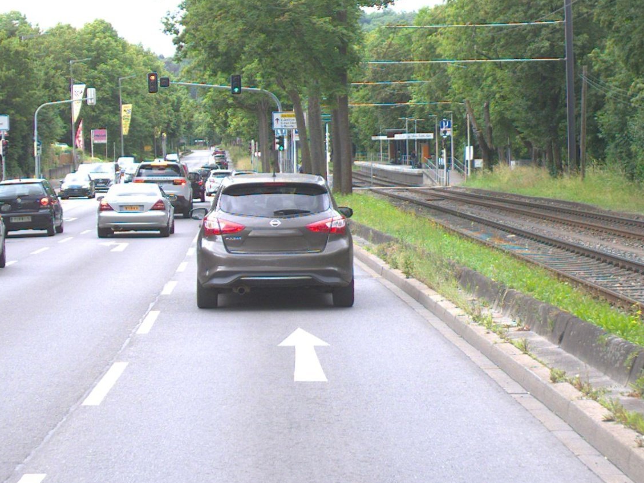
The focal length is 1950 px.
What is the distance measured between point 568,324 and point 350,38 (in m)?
48.6

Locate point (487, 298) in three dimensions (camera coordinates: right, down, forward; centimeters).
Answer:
(178, 61, 2107)

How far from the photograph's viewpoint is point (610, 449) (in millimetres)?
10799

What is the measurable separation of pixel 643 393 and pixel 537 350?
3144 mm

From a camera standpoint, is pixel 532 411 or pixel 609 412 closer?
pixel 609 412

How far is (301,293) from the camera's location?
21626 mm

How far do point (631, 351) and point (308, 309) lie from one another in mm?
9148

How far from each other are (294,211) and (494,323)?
12.2ft

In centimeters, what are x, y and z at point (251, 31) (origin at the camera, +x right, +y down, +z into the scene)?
(-230, -678, 6349)

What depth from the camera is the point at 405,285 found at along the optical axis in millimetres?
26416

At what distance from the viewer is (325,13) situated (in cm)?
6547

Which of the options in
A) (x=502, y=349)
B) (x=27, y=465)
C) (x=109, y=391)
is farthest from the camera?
(x=502, y=349)

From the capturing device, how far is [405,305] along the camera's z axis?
72.9 feet

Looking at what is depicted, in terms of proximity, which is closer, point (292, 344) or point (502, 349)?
point (502, 349)

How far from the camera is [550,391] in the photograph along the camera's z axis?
1324cm

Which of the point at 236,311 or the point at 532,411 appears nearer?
the point at 532,411

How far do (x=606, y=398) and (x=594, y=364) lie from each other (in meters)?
2.04

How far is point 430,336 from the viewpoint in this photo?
18362 mm

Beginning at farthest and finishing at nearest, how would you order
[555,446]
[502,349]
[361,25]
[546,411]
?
1. [361,25]
2. [502,349]
3. [546,411]
4. [555,446]

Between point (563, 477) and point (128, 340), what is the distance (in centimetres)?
880

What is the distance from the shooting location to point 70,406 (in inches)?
509

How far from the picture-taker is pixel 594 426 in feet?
37.6

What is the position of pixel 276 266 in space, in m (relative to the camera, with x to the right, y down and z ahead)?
(-0.48, 0.26, 20.74)
